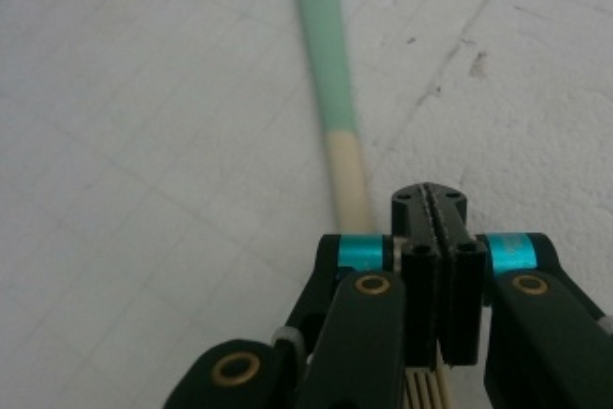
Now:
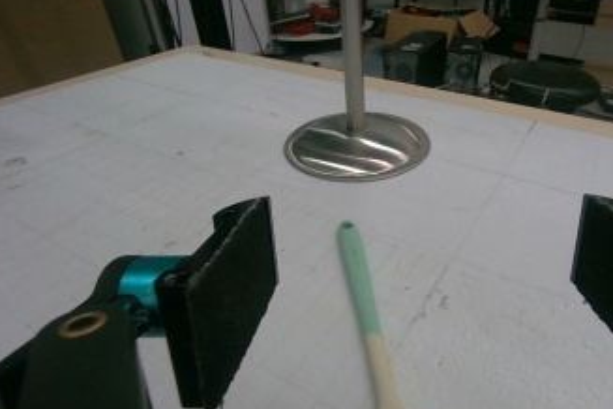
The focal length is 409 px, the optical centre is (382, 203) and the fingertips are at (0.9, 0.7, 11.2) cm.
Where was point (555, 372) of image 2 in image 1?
out of view
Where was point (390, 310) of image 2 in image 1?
[378, 84]
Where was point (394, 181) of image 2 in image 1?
out of view
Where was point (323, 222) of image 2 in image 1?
out of view
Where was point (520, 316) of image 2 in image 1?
out of view
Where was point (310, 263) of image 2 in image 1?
[241, 3]
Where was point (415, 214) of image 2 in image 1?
out of view
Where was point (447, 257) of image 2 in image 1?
out of view
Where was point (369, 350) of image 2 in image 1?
[333, 161]
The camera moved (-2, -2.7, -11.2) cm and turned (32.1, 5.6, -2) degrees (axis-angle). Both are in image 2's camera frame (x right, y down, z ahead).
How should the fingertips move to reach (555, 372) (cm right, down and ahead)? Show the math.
In image 1: out of view, so can't triangulate
Depth by eye ≈ 21.4 cm
Right of the camera ≈ 9.2 cm
Down from the camera ≈ 8.9 cm
Offset = (right, down, depth) - fingertips = (9.2, 8.9, 21.4) - (0.9, 0.7, 11.2) = (8.3, 8.2, 10.2) cm
Would the fingertips close on that exact spot? no
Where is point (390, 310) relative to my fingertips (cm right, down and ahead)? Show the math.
In image 1: (378, 84)
Lens distortion: small
With the camera's turn undone = (378, 84) rotated by (-32.1, -5.6, 2) degrees = (337, 319)
Shift in x = 337 - 390 = -53 px
Pixels from centre = 337 - 382 = -45 px
Depth = (focal length · move right - pixels from centre · move ahead) / shift = (409 · (-2) - (-45) · (-11.2)) / (-53) = (-818 - 504) / (-53) = -1322 / (-53) = 24.9 cm
Right of the camera = (x - centre x) · depth / focal length = (390 - 382) · 24.9 / 409 = 0.5 cm
Down from the camera = (y - centre y) · depth / focal length = (310 - 203) · 24.9 / 409 = 6.5 cm
Offset = (right, down, depth) - fingertips = (0.5, 6.5, 24.9) - (0.9, 0.7, 11.2) = (-0.4, 5.8, 13.7) cm
Would the fingertips close on that exact spot? no
